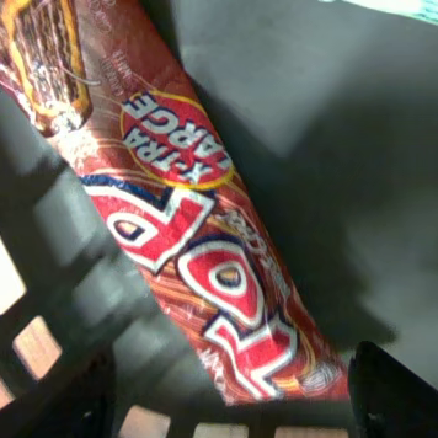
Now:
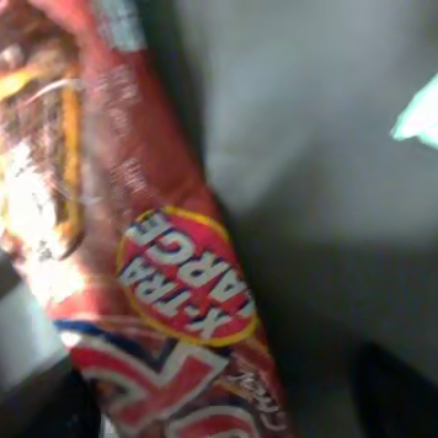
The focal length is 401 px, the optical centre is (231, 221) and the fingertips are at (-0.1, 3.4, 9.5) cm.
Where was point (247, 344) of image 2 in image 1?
[228, 188]
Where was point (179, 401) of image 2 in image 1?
[183, 235]
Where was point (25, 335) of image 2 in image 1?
[67, 223]
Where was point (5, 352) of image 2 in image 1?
[55, 237]
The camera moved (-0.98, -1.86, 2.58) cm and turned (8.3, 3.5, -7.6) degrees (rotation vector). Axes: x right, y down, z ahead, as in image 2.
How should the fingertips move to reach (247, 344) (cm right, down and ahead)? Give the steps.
In image 1: (228, 188)
Lens distortion: small
Without the rotation = (228, 188) rotated by (-8.3, -3.5, 7.6) degrees = (204, 244)
Shift in y = 244 - 344 = -100 px
Pixels from centre = 244 - 221 = 23 px
Depth = (focal length * move down - pixels from centre * move ahead) / shift = (401 * (-1.86) - 23 * 2.58) / (-100) = (-745.86 - 59.34) / (-100) = -805.2 / (-100) = 8.1 cm
Right of the camera = (x - centre x) * depth / focal length = (247 - 231) * 8.1 / 401 = 0.3 cm
Down from the camera = (y - centre y) * depth / focal length = (344 - 221) * 8.1 / 401 = 2.5 cm
From the fingertips = (right, down, depth) - fingertips = (0.3, 2.5, 8.1) - (-0.1, 3.4, 9.5) = (0.4, -0.9, -1.4) cm
Would closing now pinch that exact spot? maybe
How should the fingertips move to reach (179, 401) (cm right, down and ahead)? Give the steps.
In image 1: (183, 235)
Lens distortion: small
Without the rotation = (183, 235) rotated by (-8.3, -3.5, 7.6) degrees = (152, 286)
Shift in y = 286 - 401 = -115 px
Pixels from centre = 286 - 221 = 65 px
Depth = (focal length * move down - pixels from centre * move ahead) / shift = (401 * (-1.86) - 65 * 2.58) / (-115) = (-745.86 - 167.7) / (-115) = -913.56 / (-115) = 7.9 cm
Right of the camera = (x - centre x) * depth / focal length = (179 - 231) * 7.9 / 401 = -1.0 cm
Down from the camera = (y - centre y) * depth / focal length = (401 - 221) * 7.9 / 401 = 3.5 cm
From the fingertips = (right, down, depth) - fingertips = (-1.0, 3.5, 7.9) - (-0.1, 3.4, 9.5) = (-0.9, 0.1, -1.6) cm
Would closing now pinch that exact spot? yes
